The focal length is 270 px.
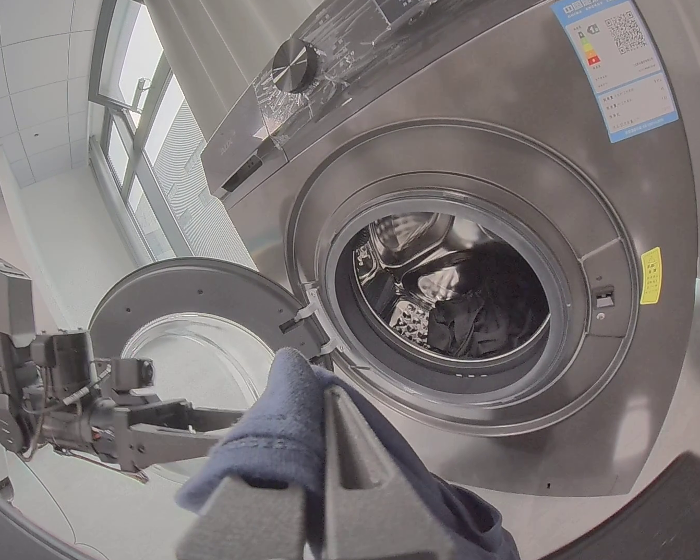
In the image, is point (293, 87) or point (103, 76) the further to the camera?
point (103, 76)

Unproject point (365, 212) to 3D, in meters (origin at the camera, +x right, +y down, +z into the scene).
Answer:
(0.019, -0.077, 0.306)

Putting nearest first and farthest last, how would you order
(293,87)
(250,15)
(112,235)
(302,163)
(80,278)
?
(293,87), (302,163), (250,15), (80,278), (112,235)

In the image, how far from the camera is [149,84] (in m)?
1.446

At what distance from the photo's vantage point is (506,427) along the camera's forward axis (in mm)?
366

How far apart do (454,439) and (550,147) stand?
0.467 metres

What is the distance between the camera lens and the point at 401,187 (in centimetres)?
27.5

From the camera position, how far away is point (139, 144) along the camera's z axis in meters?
1.938

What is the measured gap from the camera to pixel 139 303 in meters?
0.353

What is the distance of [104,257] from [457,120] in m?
4.020

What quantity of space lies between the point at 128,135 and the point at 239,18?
2.290 m

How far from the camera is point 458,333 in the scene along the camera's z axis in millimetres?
475

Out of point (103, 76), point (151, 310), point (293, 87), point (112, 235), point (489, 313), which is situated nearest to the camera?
point (293, 87)

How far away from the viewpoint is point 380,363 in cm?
45.5

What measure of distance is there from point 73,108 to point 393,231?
3.613 meters

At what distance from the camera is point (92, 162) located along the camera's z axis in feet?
7.870

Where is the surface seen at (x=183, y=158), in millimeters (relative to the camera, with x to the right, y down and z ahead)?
(-1329, -964, 1768)

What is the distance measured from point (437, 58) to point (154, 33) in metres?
2.358

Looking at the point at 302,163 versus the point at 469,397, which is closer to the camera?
the point at 302,163

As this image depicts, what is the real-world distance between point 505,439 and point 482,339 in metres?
0.166

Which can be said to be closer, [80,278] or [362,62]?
[362,62]

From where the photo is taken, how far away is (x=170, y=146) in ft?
5.831

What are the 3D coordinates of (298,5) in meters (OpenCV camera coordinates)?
(-0.131, -0.870, 0.585)
